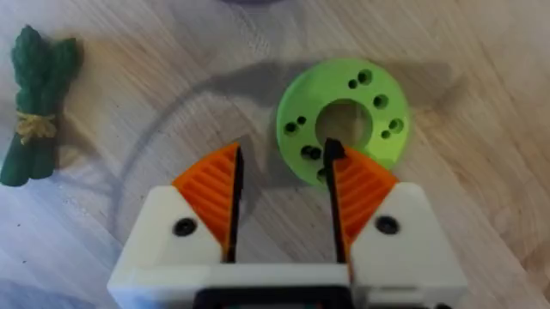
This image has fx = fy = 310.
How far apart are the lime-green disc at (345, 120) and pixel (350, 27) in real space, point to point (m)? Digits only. 0.065
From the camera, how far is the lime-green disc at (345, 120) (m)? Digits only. 0.223
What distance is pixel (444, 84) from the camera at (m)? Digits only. 0.227
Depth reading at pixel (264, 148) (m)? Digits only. 0.228
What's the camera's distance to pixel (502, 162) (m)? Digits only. 0.236
